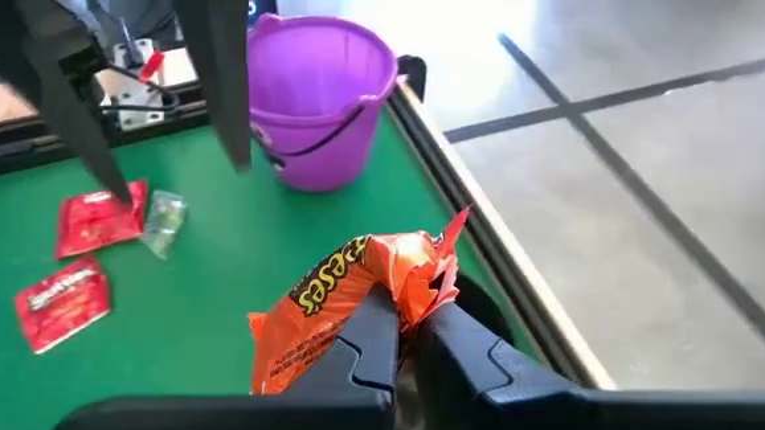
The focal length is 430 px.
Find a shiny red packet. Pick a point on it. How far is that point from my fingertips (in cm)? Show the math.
Where the fingertips would meet: pixel (416, 310), depth ~ 10.9 cm
Shiny red packet: pixel (98, 222), depth ~ 44.7 cm
Ahead = object depth - fingertip depth = 44.7 - 10.9 = 33.8 cm
Right of the fingertips ~ -29.9 cm
Down from the fingertips ~ -3.2 cm
Straight-line distance = sqrt(ahead**2 + right**2 + down**2) = sqrt(33.8**2 + (-29.9)**2 + (-3.2)**2) = 45.2 cm
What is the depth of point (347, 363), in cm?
6.7
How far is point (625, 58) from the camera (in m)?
2.093
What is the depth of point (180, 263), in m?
0.431
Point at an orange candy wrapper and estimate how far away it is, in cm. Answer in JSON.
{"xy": [400, 259], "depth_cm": 9.7}
